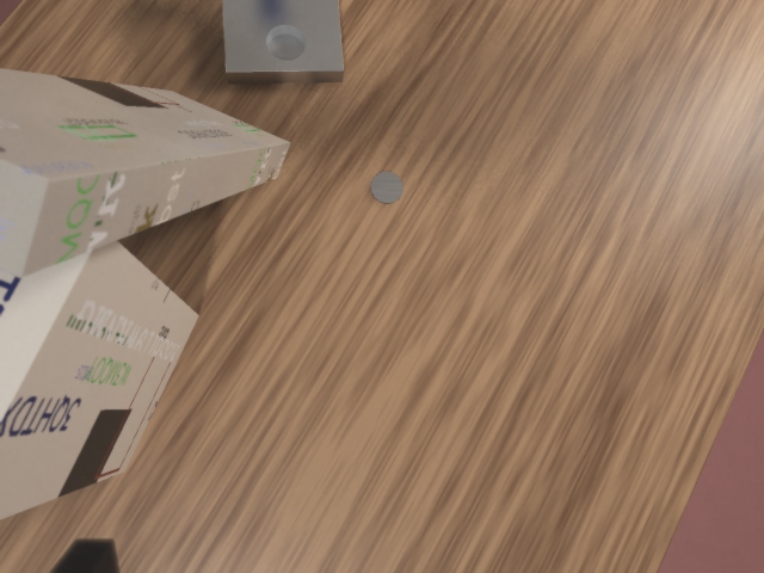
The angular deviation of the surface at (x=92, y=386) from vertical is 0°.
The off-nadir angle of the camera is 13°.
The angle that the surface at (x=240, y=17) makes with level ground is 0°.
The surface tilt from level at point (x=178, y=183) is 90°.
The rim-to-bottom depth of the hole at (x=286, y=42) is 1 cm.
